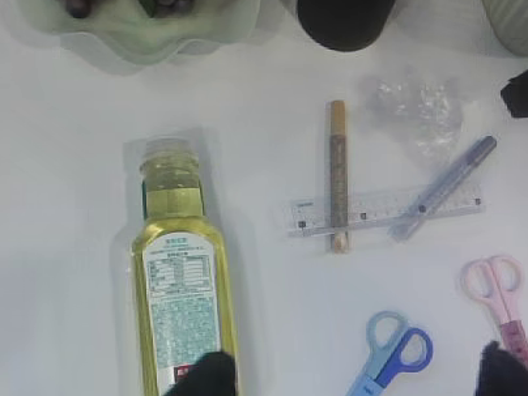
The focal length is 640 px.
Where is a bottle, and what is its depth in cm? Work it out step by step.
Position in the image: (182, 272)
Edge pixels: (134, 275), (226, 266)
Size in the image = √((226 − 134)² + (275 − 266)²) = 92 px
Actual size ≈ 5.8 cm
Distance = focal length × actual size ÷ size in the image = 640 × 5.8 ÷ 92 = 40.3 cm
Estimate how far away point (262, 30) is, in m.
0.55
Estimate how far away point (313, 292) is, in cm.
48.9
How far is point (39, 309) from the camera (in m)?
0.44
